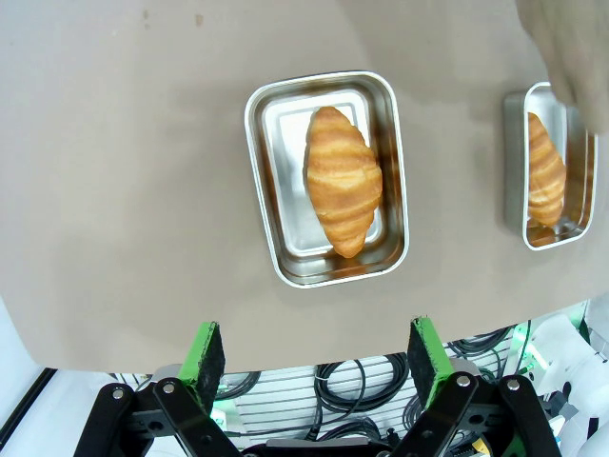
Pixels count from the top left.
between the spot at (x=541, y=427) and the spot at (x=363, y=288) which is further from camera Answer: the spot at (x=363, y=288)
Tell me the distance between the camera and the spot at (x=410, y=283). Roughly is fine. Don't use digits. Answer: three hundred ninety millimetres
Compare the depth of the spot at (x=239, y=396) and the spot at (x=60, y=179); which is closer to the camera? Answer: the spot at (x=60, y=179)
